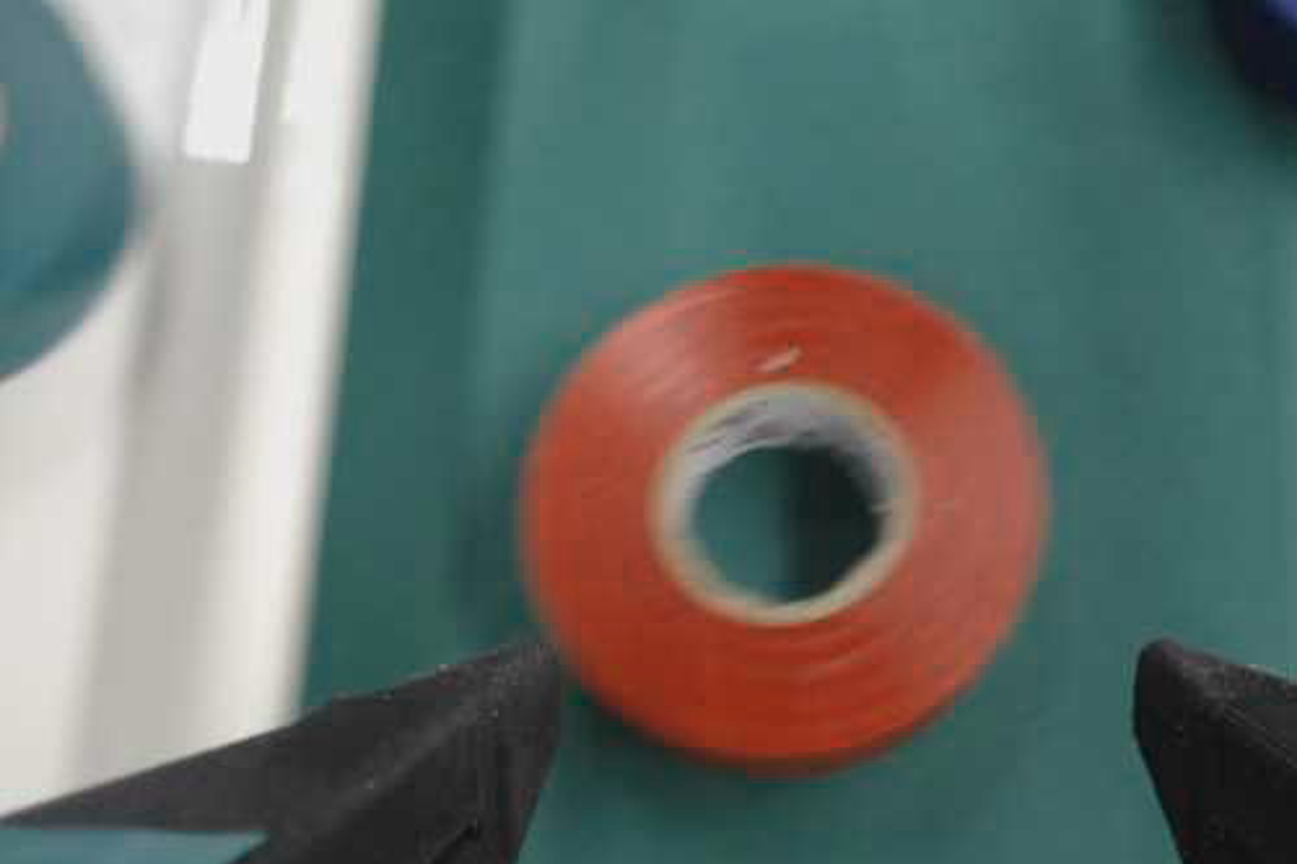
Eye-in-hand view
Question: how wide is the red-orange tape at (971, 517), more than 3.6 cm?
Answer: yes

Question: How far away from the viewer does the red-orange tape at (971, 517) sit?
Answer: 0.238 m

